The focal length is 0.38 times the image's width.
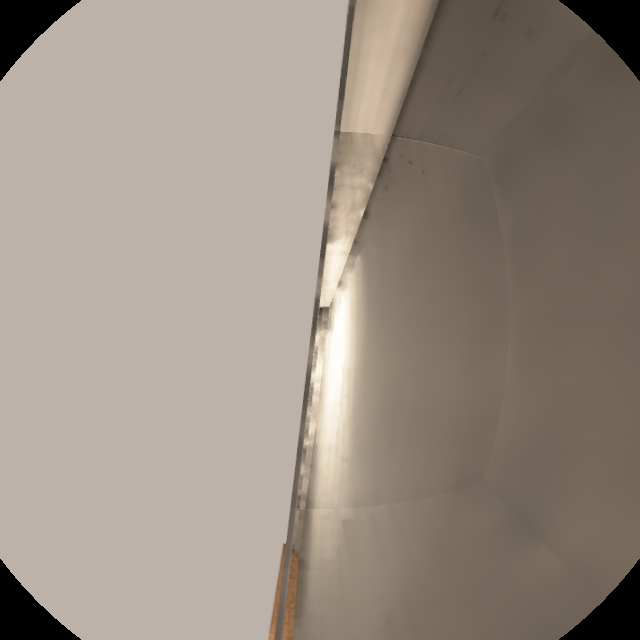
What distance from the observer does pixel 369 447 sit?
25.9 centimetres

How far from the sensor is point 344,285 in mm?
853

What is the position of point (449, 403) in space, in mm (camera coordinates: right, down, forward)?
(74, 47, 117)

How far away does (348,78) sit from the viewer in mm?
193

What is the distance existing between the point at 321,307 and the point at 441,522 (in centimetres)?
194.0

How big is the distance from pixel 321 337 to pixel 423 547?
184.8 cm

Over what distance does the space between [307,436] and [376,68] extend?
7.108ft

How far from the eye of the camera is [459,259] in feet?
0.41

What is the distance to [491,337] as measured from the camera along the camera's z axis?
9.0 cm

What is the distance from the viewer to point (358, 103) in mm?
234

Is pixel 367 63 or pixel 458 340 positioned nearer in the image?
pixel 458 340

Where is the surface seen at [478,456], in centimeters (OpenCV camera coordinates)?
(7.2, 6.2, 8.0)

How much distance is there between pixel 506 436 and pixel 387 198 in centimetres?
33.1

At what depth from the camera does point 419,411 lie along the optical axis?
6.05 inches

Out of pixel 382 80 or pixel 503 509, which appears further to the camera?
pixel 382 80

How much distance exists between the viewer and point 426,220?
0.572 ft

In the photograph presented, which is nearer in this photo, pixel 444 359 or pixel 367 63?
pixel 444 359

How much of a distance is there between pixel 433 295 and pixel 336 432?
0.51m

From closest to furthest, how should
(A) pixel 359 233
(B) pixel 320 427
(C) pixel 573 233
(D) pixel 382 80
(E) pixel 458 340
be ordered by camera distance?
(C) pixel 573 233
(E) pixel 458 340
(D) pixel 382 80
(A) pixel 359 233
(B) pixel 320 427

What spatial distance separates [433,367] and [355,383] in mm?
284

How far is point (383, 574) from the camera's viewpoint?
11.6 centimetres

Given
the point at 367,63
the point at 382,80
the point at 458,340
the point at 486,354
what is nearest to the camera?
the point at 486,354

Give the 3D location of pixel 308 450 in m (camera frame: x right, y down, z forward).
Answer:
(-0.097, 1.105, 1.832)
